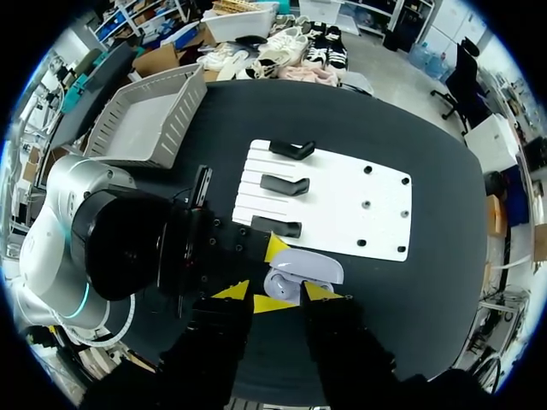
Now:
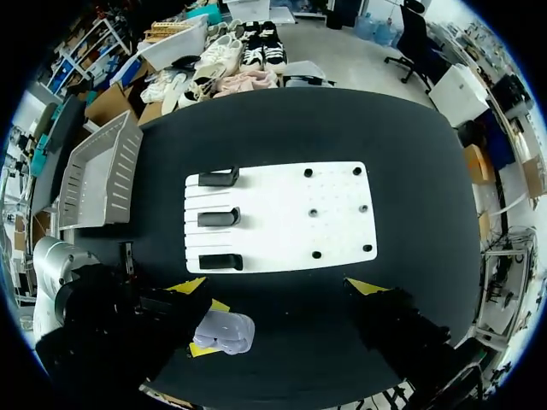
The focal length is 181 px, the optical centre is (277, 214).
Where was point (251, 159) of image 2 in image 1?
[319, 143]
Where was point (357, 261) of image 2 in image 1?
[390, 259]
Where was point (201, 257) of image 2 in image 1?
[254, 218]
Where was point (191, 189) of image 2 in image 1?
[254, 152]
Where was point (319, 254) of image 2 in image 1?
[364, 243]
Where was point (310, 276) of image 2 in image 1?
[349, 262]
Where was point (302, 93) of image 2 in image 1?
[366, 100]
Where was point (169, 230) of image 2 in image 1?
[219, 185]
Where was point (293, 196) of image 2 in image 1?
[352, 185]
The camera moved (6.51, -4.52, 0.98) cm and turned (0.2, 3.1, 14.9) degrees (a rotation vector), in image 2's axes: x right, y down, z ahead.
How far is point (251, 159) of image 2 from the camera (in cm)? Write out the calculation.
Match in image 1: (319, 143)
Lens distortion: too large to triangulate
Depth by eye ~ 28.3 cm
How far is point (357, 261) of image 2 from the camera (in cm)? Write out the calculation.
Match in image 1: (390, 259)
Lens distortion: too large to triangulate
Depth by eye ~ 24.7 cm
